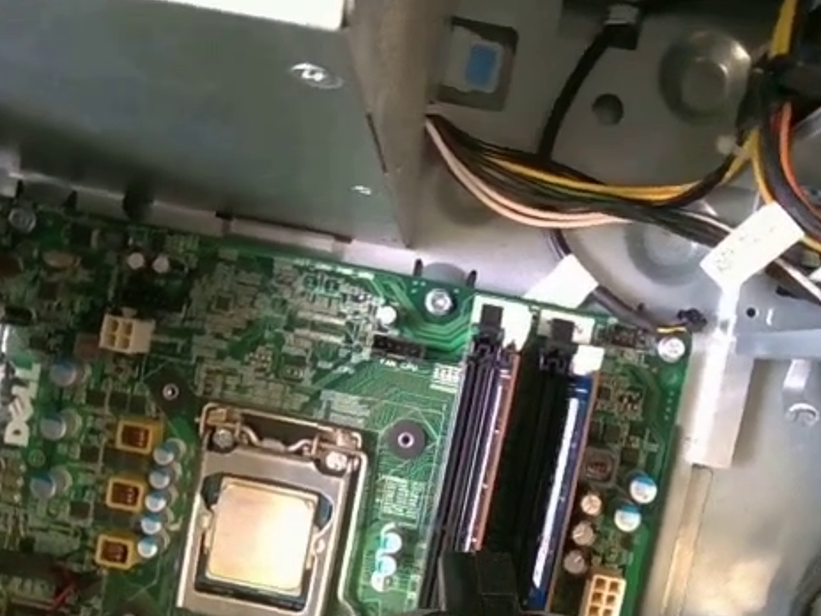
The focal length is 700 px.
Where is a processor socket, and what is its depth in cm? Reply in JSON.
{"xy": [275, 505], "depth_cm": 21.4}
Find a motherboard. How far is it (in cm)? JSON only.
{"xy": [209, 446], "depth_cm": 21.6}
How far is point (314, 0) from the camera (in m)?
0.072
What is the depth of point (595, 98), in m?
0.221
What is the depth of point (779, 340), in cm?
18.7
